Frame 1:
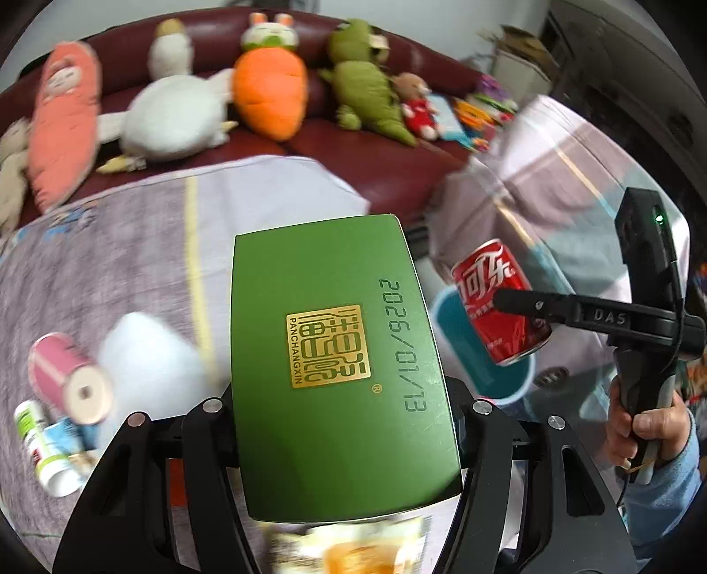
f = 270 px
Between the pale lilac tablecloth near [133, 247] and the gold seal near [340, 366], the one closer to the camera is the gold seal.
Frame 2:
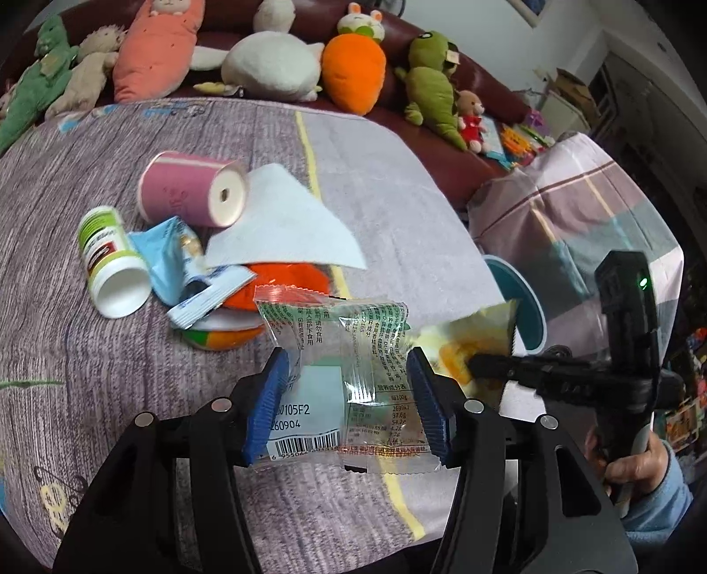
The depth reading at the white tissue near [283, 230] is 21.4 centimeters.
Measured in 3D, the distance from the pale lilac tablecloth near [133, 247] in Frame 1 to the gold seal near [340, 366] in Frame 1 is 36.4 centimeters.
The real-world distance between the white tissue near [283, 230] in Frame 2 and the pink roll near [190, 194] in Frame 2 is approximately 8.1 centimeters.
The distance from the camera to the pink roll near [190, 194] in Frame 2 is 16.9 centimeters.
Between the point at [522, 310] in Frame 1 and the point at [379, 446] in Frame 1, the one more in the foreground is the point at [379, 446] in Frame 1.
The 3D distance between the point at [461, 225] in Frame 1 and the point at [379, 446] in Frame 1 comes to 55.8 centimeters.
